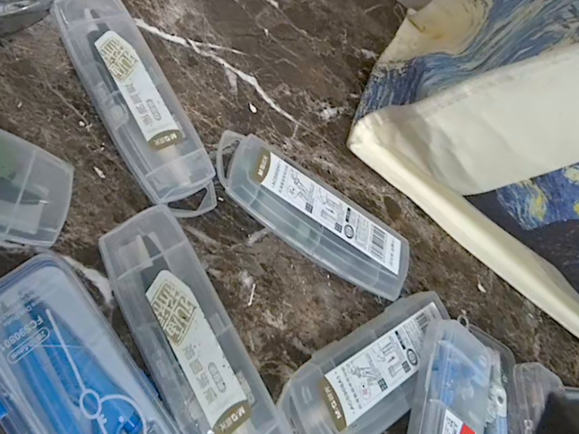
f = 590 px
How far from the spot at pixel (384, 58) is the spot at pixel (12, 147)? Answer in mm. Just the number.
302
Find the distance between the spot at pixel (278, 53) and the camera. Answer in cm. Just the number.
42.2
